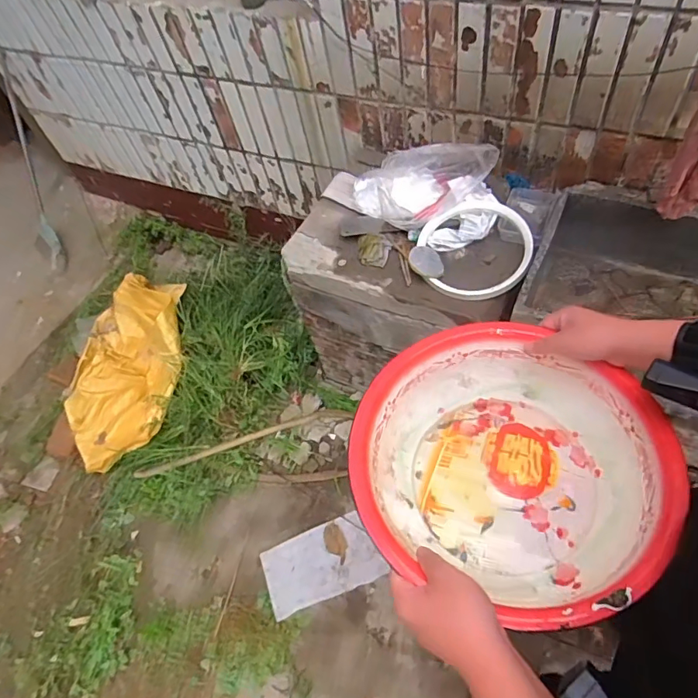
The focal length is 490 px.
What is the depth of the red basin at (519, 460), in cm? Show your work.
Edge pixels: (348, 477), (688, 477)
Real size ≈ 40.2 cm
Size in pixels = 688 − 348 = 340 px
Distance from the camera = focal length × real size / size in pixels = 490 × 40.2 / 340 = 57.9 cm
